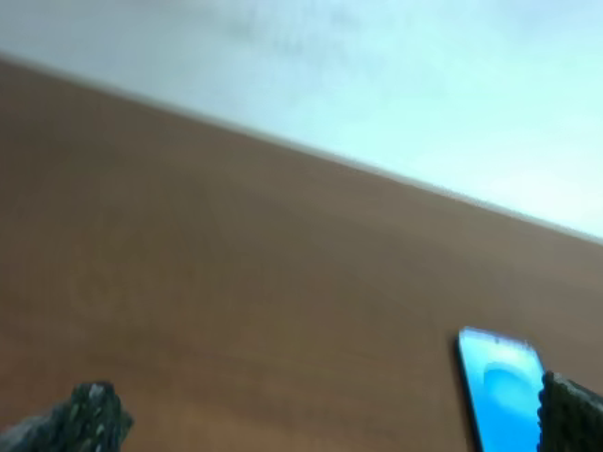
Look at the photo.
The depth of the phone is 361 mm.
With the gripper as reference, the phone sits to the right.
